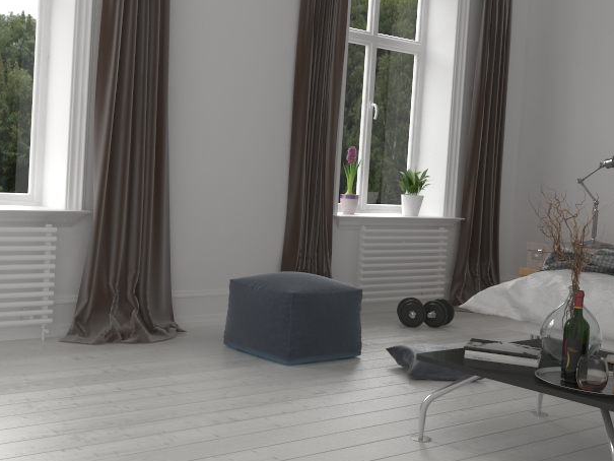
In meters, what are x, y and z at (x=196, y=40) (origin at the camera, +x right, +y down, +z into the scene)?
(-0.65, -1.11, 5.20)

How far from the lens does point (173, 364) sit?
430cm

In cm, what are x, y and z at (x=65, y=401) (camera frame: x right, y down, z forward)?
(-95, 67, 350)

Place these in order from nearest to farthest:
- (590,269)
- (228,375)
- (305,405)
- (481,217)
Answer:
(305,405), (228,375), (590,269), (481,217)

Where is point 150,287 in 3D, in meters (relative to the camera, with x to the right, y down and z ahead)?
(-0.87, 0.32, 4.98)

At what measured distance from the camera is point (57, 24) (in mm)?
4839

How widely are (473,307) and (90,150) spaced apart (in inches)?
85.9

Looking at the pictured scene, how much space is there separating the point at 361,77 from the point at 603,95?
5.94 ft

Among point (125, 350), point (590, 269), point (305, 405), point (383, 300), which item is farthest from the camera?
point (383, 300)

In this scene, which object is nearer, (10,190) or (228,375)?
(228,375)

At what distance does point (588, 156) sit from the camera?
6.95 meters

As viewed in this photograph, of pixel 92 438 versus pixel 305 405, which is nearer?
pixel 92 438

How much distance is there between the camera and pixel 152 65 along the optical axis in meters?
4.83

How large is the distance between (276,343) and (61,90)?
1.80 m

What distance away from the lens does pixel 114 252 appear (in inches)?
188

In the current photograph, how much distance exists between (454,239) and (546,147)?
1.07 meters

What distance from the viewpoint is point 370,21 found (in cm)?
663

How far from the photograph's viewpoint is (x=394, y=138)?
6933 mm

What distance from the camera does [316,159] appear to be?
583 centimetres

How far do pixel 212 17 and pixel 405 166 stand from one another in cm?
234

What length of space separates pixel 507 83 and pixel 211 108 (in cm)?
291

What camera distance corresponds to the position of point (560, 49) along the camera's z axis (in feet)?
23.3

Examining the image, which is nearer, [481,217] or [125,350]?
[125,350]
